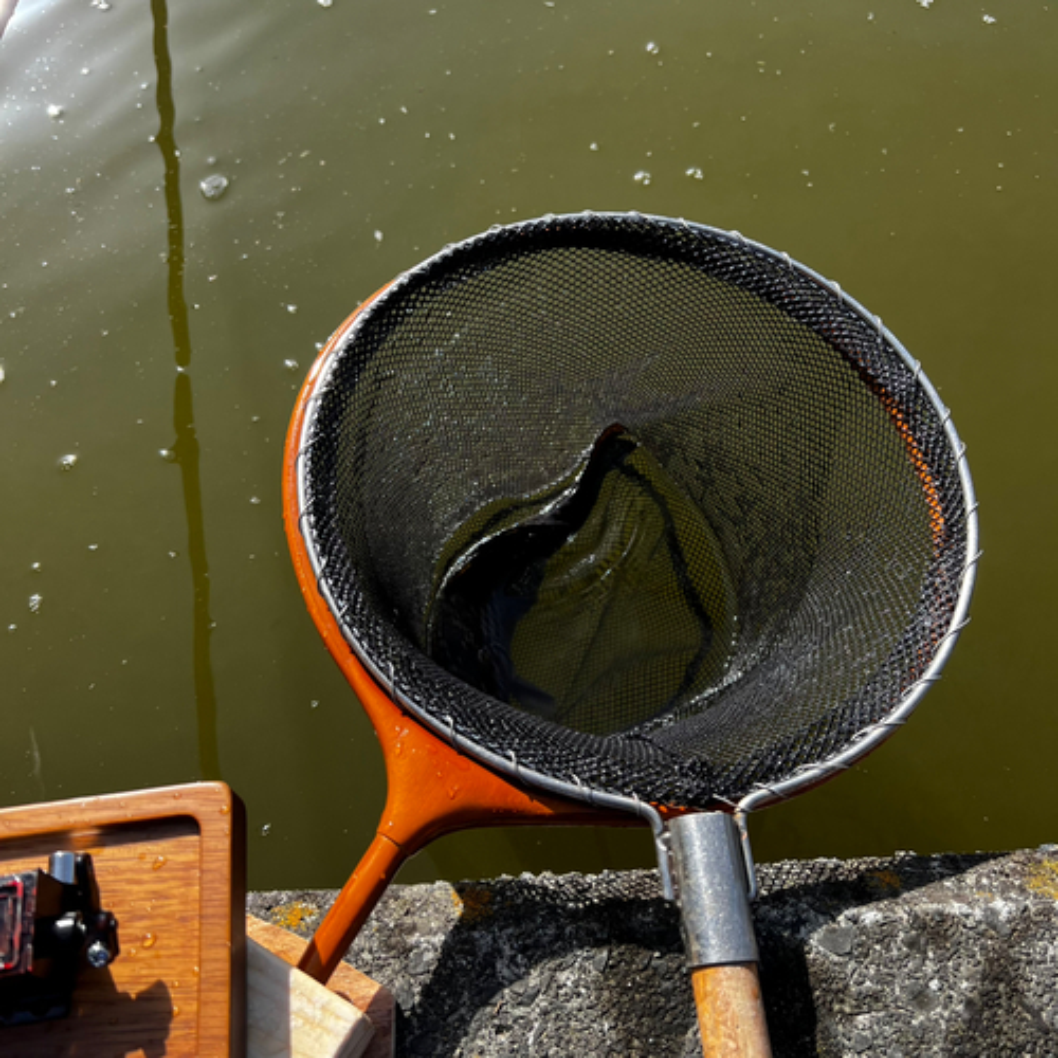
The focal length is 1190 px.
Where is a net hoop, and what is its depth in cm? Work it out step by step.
Pixel: (587, 790)
Edges: (301, 428), (949, 657)
Span in the image = sqrt((949 - 301)**2 + (657 - 428)**2) = 687 px
True span ~ 26.4 cm
Distance = focal length * true span / span in the image = 1190 * 26.4 / 687 = 45.7 cm
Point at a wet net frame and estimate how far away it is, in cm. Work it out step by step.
Pixel: (640, 754)
Edges: (297, 462), (970, 589)
Span in the image = sqrt((970 - 297)**2 + (589 - 462)**2) = 685 px
True span ~ 28.9 cm
Distance = focal length * true span / span in the image = 1190 * 28.9 / 685 = 50.2 cm
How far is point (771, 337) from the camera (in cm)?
59.8
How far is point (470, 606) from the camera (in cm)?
66.3
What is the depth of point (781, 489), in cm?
62.6
